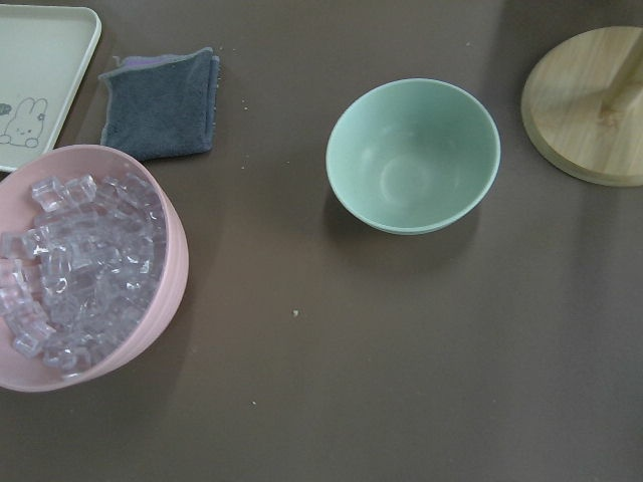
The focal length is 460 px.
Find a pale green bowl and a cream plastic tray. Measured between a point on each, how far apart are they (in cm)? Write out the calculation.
Pale green bowl: at (414, 150), depth ≈ 41.2 cm
Cream plastic tray: at (47, 42), depth ≈ 57.3 cm
Gap across the image ≈ 45.3 cm
Depth gap = 57.3 - 41.2 = 16.1 cm
Straight-line distance = sqrt(gap across the image^2 + depth gap^2) = sqrt(45.3^2 + 16.1^2) = 48.1 cm
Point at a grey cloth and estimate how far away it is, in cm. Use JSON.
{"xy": [162, 105], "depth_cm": 49.4}
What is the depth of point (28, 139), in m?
0.53
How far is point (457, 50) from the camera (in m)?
0.45
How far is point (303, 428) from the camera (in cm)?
37.5
